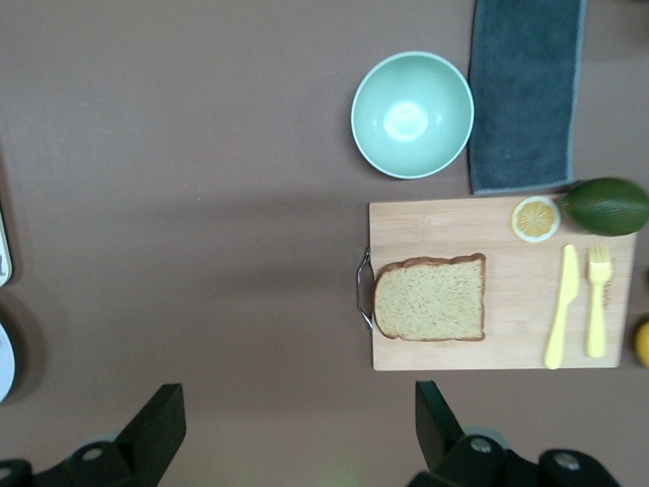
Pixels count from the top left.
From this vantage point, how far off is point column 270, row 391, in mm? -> 585 mm from the camera.
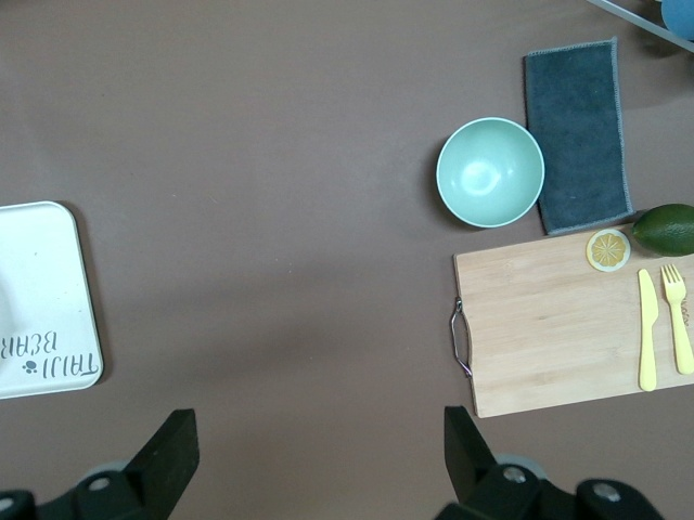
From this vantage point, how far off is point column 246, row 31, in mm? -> 546 mm from the camera.
